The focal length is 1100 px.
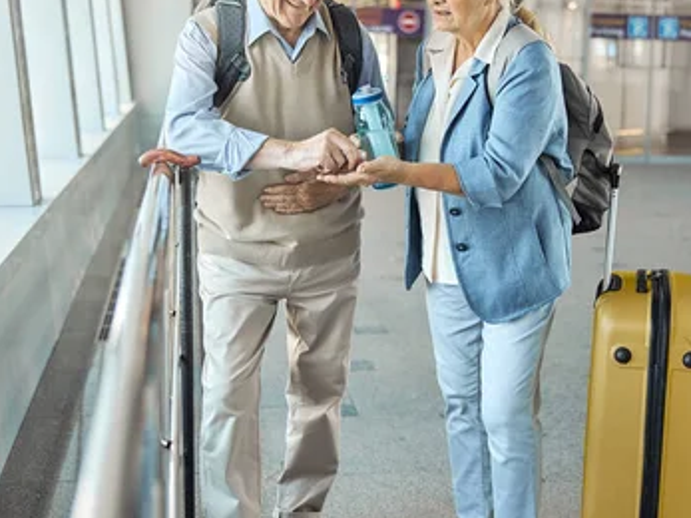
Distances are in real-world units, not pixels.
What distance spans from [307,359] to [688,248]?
6.25 metres

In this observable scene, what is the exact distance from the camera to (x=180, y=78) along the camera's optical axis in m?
2.73

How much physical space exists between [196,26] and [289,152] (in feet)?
1.46

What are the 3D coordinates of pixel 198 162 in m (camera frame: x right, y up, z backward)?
(-0.35, 0.23, -2.67)

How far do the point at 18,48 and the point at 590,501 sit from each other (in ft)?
12.0

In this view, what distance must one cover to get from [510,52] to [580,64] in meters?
13.5

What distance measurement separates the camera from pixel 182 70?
2.73 metres

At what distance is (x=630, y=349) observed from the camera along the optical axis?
278 cm

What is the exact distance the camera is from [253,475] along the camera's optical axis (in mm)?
2907

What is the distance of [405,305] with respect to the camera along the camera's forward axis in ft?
21.6

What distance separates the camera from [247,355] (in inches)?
113

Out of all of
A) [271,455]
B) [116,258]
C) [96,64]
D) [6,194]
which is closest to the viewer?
[271,455]

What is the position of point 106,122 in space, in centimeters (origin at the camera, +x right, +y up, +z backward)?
(-236, 136, -1118)

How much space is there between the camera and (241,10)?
9.15 ft

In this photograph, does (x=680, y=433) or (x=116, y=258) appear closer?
(x=680, y=433)

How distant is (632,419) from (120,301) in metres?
1.75

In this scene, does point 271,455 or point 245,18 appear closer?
point 245,18

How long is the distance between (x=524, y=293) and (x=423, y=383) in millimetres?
2371

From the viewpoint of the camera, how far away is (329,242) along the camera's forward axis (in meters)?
2.93

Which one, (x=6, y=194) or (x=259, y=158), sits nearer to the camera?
(x=259, y=158)

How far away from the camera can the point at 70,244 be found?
641 cm

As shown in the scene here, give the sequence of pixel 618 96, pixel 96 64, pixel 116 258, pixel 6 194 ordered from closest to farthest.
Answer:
1. pixel 6 194
2. pixel 116 258
3. pixel 96 64
4. pixel 618 96

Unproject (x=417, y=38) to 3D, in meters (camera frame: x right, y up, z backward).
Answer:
(1.05, 3.22, -16.07)
